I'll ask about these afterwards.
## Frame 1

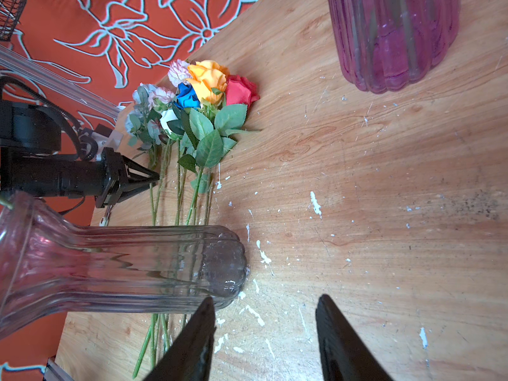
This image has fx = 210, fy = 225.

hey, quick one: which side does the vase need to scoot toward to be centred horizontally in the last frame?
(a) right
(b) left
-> (b)
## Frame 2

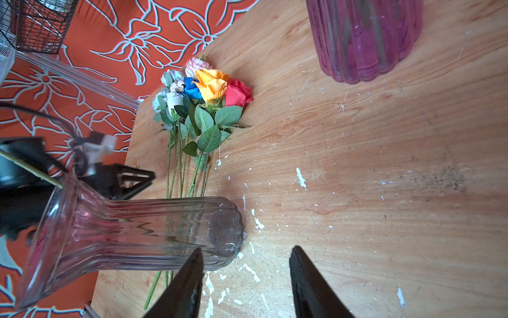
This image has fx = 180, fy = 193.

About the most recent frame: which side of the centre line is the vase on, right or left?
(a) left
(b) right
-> (b)
